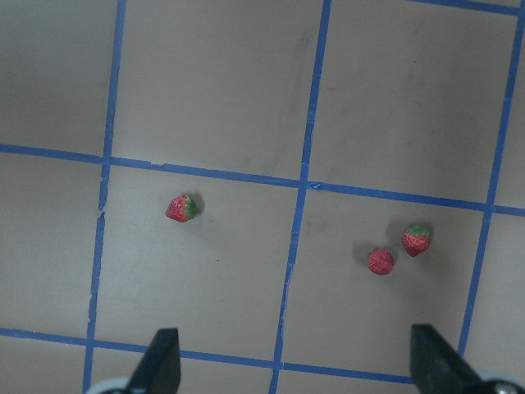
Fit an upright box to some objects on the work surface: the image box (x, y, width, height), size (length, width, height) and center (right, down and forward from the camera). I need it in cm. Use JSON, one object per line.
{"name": "red strawberry", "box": [166, 195, 31, 27], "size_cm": [3.3, 2.9, 2.7], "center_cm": [-9.7, 1.3, 45.9]}
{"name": "red strawberry", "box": [401, 226, 29, 31], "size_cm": [3.5, 2.8, 2.9], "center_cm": [18.4, 5.1, 46.4]}
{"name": "red strawberry", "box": [368, 249, 26, 26], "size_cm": [2.9, 2.6, 2.7], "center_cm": [14.3, 7.8, 46.7]}

